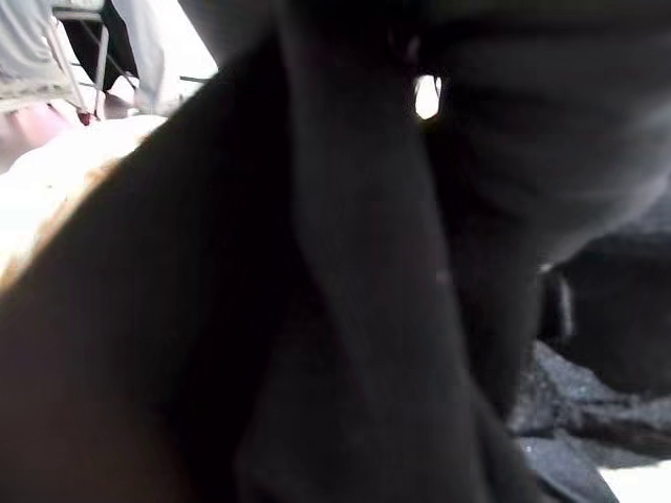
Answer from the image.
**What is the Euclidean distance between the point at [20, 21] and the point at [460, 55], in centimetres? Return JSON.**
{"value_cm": 128.5}

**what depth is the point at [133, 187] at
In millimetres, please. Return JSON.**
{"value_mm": 53}

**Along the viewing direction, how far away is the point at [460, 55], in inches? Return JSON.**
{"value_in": 2.4}

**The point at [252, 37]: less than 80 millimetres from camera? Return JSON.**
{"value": false}

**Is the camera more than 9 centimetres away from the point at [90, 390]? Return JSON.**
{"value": false}

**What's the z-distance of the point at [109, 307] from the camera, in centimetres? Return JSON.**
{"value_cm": 4.9}

